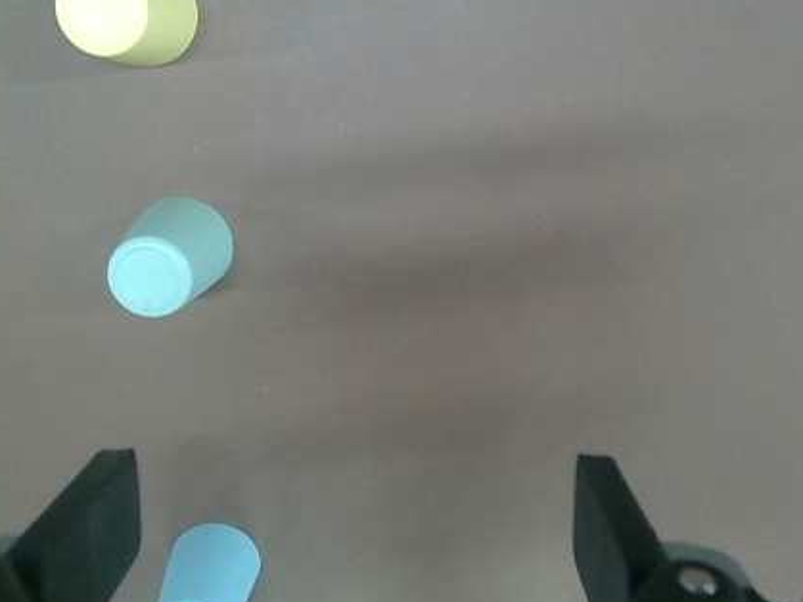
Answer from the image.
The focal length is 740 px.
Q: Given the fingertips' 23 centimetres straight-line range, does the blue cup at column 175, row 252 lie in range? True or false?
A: False.
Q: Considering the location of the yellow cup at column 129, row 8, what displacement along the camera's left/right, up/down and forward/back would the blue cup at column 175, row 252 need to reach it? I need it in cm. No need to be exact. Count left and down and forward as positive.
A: (2, -15, -4)
